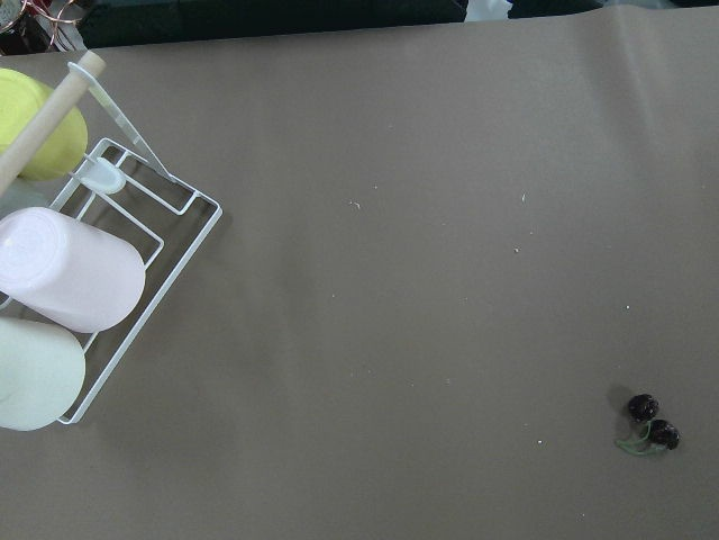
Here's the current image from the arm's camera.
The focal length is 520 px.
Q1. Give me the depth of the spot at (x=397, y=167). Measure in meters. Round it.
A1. 0.52

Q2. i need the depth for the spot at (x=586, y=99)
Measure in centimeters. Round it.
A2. 55

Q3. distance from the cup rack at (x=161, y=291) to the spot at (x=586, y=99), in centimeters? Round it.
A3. 47

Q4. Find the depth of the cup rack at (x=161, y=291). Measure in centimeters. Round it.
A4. 47

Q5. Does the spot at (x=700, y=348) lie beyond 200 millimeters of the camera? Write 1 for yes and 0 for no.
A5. 1

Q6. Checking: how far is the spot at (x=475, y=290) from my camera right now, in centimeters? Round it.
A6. 49

